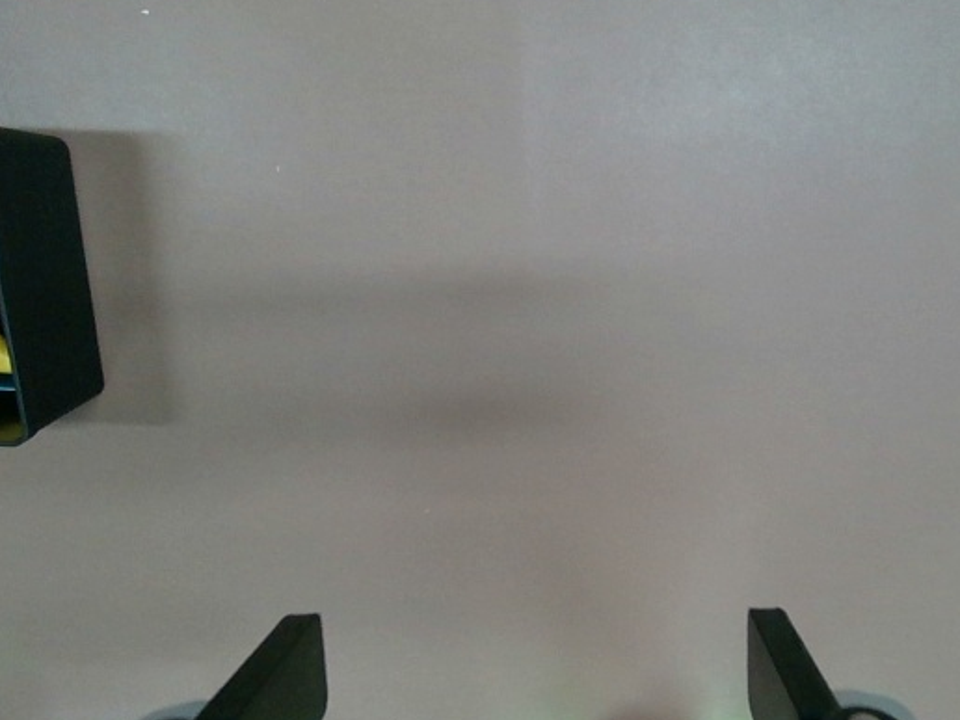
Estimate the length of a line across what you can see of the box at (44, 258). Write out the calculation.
Real size ≈ 23.1 cm
Opposite edges: (44, 134), (44, 426)
Apparent size = 426 − 134 = 292 px
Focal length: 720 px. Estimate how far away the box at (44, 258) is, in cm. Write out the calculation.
Distance = focal length × real size ÷ apparent size = 720 × 23.1 ÷ 292 = 57.0 cm
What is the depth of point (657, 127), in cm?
56.4
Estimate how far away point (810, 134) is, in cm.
55.9
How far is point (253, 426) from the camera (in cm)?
65.1
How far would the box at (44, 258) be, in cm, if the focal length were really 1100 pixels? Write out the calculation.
Distance = focal length × real size ÷ apparent size = 1100 × 23.1 ÷ 292 = 87.0 cm
